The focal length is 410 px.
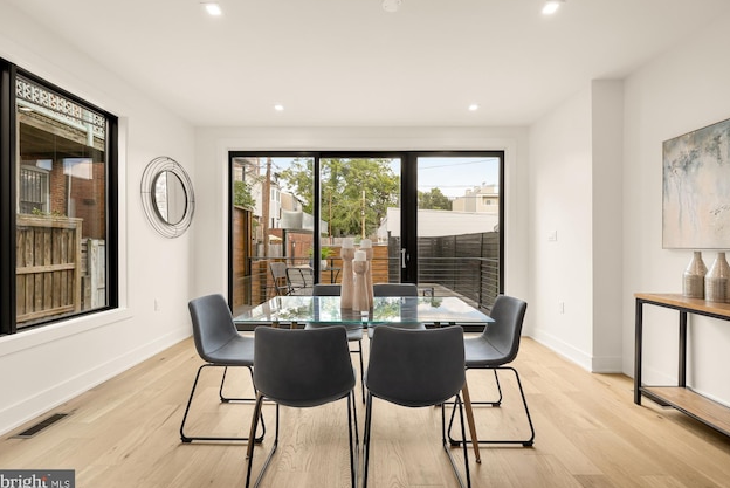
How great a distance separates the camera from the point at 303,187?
509cm

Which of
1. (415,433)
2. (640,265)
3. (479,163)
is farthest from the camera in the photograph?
(479,163)

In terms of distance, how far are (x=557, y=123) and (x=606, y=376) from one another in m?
2.47

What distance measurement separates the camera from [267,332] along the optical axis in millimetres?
1682

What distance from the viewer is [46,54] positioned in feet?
9.03

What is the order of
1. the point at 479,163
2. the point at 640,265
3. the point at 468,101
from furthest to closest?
the point at 479,163 > the point at 468,101 > the point at 640,265

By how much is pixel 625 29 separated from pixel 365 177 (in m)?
2.97

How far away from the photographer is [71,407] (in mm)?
2726

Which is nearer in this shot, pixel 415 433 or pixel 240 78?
pixel 415 433

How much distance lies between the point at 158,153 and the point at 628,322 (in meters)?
4.68

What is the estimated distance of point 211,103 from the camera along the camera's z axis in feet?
13.6

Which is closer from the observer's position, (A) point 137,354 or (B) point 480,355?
(B) point 480,355

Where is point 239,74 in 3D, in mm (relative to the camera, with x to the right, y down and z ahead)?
(-1047, -1413, 3410)

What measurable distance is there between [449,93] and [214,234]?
314 cm

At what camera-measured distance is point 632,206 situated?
11.0 ft

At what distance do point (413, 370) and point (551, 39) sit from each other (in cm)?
249

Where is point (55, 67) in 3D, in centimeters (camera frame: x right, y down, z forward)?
(-212, -121, 282)

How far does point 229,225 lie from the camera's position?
5.08m

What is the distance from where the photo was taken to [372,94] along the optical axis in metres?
3.83

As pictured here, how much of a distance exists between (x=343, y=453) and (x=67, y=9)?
3.07m

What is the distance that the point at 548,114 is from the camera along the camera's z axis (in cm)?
437

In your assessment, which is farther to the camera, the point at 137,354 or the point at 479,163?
the point at 479,163

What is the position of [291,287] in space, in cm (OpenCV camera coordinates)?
(-92, 55, 514)
